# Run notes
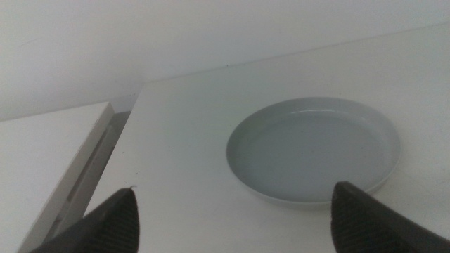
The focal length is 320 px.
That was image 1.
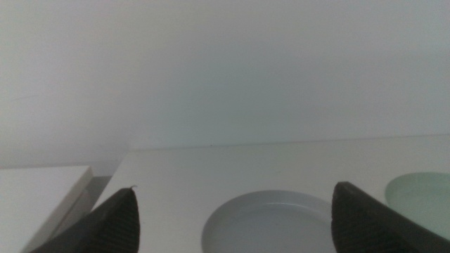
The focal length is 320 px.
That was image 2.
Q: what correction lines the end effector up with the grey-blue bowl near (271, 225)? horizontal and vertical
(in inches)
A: 2.3 in to the right, 7.9 in down
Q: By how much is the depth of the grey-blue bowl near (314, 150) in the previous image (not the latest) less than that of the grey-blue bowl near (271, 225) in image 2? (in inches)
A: 2.2 in
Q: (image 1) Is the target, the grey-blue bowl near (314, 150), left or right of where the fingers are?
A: right
